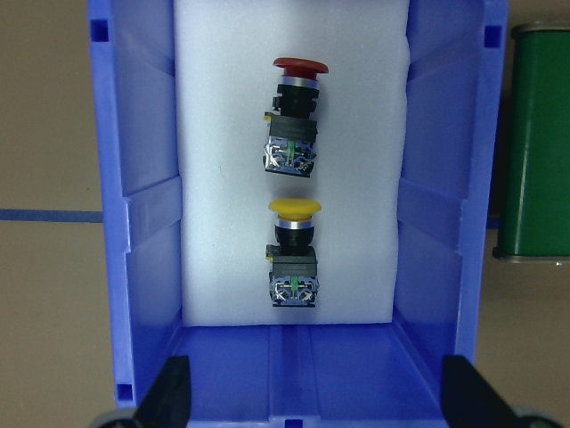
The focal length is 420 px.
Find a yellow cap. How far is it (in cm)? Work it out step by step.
Pixel: (291, 209)
Edge pixels: (270, 209), (321, 209)
Size in pixels = 321 - 270 = 51 px
True size ≈ 3.7 cm
Distance = focal length × true size / size in pixels = 420 × 3.7 / 51 = 30.5 cm
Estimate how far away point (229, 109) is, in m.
0.309
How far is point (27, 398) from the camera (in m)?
0.380
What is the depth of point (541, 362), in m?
0.389
